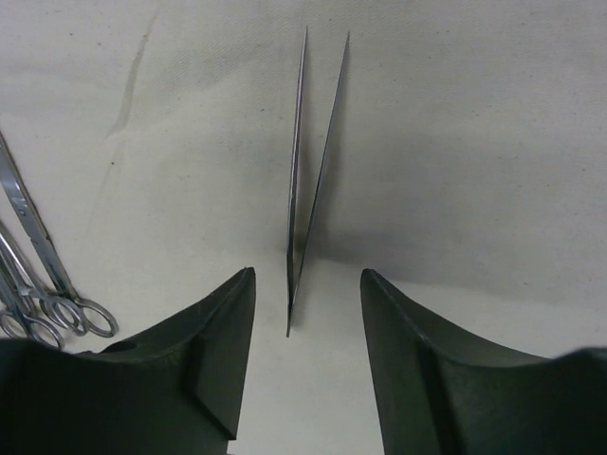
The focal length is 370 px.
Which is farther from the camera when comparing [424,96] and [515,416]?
[424,96]

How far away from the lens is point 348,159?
0.434 ft

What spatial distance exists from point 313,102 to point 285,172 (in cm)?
2.8

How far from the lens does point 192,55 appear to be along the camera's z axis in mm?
125

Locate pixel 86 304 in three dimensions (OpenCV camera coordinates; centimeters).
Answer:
(-13.2, 4.2, 21.7)

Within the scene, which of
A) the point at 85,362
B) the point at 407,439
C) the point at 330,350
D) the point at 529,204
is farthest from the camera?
the point at 330,350

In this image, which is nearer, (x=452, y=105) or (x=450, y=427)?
(x=450, y=427)

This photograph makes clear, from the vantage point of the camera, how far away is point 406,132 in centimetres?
12.3

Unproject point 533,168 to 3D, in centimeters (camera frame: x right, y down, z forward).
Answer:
(7.2, -2.1, 11.9)

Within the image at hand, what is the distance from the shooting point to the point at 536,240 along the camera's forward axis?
132 mm

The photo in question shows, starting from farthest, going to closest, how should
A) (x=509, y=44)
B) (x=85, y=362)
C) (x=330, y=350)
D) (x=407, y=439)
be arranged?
(x=330, y=350), (x=509, y=44), (x=407, y=439), (x=85, y=362)

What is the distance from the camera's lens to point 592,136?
0.111 meters

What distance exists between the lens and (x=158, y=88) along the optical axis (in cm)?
13.5

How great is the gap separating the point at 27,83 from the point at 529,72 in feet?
0.595

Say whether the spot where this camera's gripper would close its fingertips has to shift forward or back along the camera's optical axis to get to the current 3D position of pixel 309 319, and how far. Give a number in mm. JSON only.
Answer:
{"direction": "forward", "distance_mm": 31}

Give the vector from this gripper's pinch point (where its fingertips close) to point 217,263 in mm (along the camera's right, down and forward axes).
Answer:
(-42, -4, 26)

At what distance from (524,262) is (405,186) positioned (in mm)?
54

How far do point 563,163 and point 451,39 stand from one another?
0.053 m

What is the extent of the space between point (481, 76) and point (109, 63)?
0.416 ft

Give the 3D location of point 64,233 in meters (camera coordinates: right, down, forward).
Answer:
(-0.127, 0.000, 0.190)

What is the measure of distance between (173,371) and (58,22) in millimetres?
137

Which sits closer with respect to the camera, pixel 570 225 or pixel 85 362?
pixel 85 362

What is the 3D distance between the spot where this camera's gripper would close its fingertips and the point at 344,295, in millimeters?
26

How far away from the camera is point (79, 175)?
0.167m

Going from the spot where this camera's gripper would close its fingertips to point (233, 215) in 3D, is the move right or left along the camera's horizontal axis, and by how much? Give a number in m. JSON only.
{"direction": "left", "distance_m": 0.031}

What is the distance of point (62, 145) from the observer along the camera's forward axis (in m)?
0.160

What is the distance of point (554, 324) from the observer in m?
0.149
